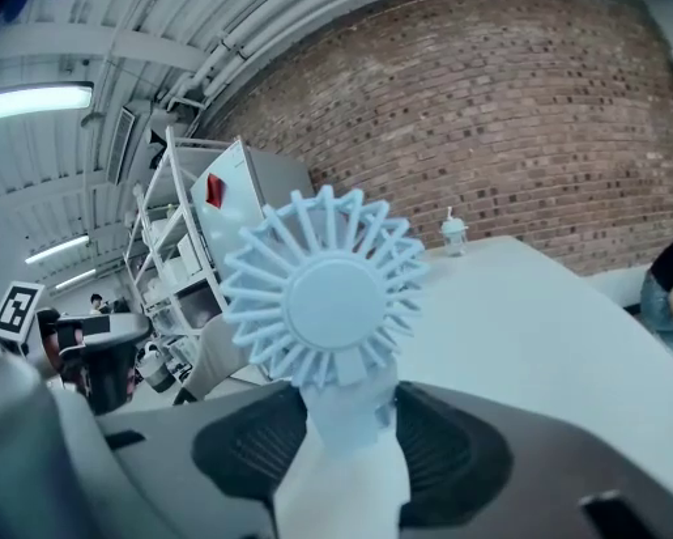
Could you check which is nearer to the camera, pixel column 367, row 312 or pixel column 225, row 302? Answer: pixel column 367, row 312
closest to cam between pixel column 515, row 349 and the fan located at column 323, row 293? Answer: fan located at column 323, row 293
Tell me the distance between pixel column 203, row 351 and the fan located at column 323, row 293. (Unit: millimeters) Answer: 1001
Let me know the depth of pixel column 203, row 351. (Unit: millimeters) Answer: 781
